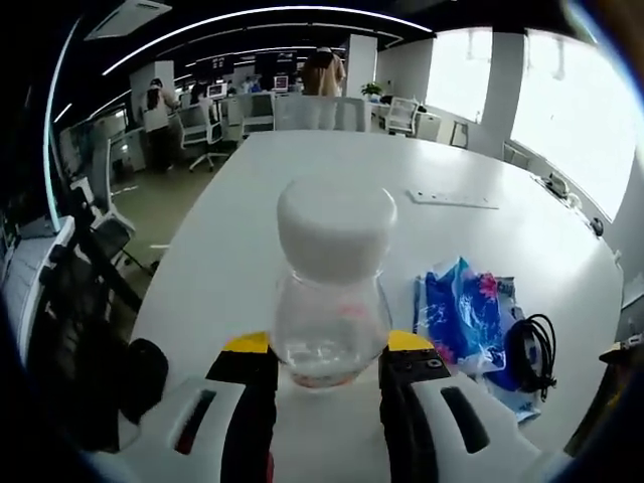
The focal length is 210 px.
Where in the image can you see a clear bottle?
(332, 302)

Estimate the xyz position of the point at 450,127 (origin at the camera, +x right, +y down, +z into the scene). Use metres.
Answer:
(2.115, -1.959, 2.865)

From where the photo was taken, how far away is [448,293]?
0.20m

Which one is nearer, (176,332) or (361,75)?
(176,332)

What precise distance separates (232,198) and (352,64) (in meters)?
5.41

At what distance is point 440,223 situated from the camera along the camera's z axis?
348mm

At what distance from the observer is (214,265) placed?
0.817 feet

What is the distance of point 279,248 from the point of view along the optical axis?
0.28 meters

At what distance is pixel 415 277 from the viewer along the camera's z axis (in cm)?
25.3

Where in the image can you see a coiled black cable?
(530, 347)

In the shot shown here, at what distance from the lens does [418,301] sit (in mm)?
221

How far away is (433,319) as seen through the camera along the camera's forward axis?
0.19 meters

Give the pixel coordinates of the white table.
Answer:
[302, 171]

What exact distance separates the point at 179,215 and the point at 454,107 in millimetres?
4200

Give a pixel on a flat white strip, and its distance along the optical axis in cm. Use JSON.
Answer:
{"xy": [453, 198], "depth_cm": 43.0}

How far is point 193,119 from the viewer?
1873 mm

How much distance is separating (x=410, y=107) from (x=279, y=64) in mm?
2020

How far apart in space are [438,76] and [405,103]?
1.47m

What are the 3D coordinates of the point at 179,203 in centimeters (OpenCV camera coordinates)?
(-146.0, -35.8, 169.6)

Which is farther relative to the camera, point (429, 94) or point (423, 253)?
point (429, 94)

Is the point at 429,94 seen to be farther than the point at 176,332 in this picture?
Yes
